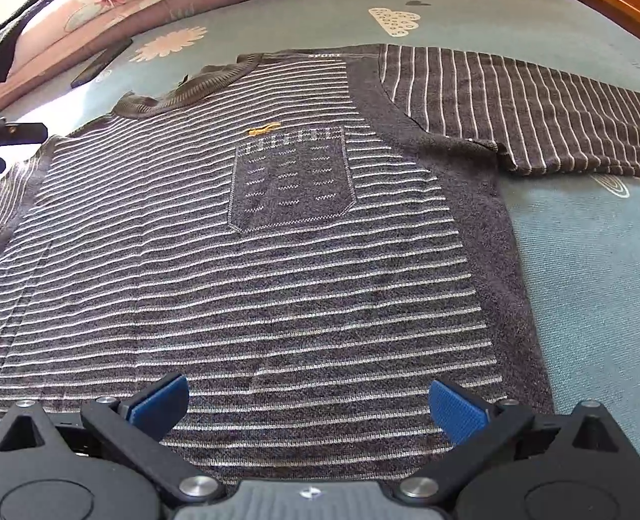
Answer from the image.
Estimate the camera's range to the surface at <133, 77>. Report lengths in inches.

~19.3 in.

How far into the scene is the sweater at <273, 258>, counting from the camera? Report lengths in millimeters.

~236 mm.

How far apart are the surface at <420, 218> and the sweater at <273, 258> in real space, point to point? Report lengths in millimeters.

~97 mm.

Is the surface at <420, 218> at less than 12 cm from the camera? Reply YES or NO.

NO.

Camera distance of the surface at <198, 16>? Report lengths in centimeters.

~65.1 cm.

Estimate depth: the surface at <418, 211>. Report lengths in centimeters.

~23.6 cm.

